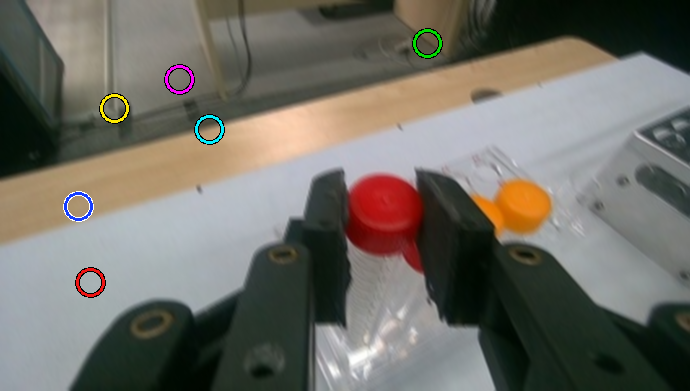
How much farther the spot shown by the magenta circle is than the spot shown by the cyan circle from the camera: 1.291 metres.
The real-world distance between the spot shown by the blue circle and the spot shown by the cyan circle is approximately 0.139 metres.
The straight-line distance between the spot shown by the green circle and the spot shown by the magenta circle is 1.332 metres.
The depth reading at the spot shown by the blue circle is 0.306 metres.
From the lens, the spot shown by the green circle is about 2.001 metres away.
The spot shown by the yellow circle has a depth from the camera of 1.496 metres.
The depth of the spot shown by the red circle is 0.239 metres.
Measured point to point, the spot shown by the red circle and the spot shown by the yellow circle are 1.554 metres apart.
